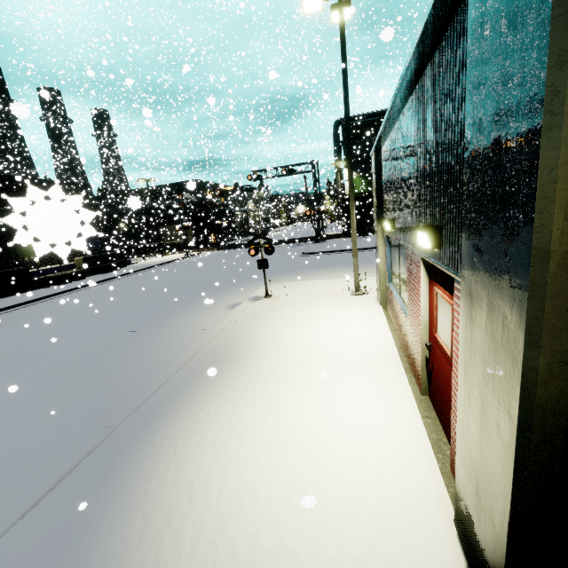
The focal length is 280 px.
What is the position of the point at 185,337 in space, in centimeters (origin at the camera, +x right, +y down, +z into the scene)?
(-325, 178, 942)

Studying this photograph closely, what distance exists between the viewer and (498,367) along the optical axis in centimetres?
179

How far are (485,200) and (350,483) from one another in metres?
3.39

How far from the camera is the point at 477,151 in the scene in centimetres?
189

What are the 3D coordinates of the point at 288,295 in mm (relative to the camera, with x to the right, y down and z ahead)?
(209, 475, 12148)

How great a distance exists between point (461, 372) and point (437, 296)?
1958mm

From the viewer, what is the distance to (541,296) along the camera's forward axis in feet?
4.58

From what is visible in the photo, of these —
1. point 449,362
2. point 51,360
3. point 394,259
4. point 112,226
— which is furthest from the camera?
point 112,226

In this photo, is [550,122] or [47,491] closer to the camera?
[550,122]

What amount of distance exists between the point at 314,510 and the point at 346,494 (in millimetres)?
421

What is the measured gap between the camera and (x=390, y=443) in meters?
3.94

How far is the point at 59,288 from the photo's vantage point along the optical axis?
21.1 metres

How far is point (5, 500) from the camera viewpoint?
4.05 metres

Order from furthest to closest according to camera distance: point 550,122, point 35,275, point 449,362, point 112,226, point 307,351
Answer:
point 112,226 → point 35,275 → point 307,351 → point 449,362 → point 550,122

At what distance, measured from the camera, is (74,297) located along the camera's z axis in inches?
726

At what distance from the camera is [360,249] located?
2428 cm

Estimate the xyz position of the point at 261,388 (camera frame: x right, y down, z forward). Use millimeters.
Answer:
(-447, 2060, 5609)

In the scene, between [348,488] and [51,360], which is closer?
[348,488]

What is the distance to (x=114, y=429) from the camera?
4.88 m

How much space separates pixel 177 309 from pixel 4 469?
8.51 metres

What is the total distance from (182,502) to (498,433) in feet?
11.5

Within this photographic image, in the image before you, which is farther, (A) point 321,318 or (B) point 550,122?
(A) point 321,318

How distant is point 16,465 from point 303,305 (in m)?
8.03
